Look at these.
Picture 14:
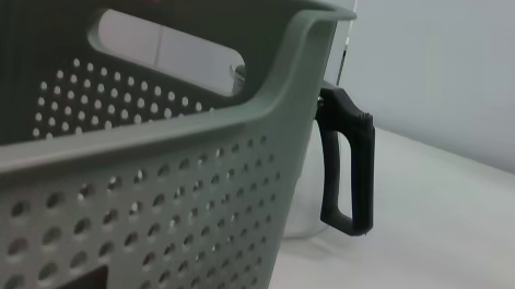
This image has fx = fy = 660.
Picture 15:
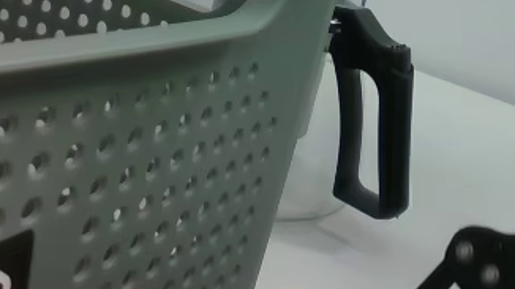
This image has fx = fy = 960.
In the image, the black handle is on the right.
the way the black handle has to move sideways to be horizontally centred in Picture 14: left.
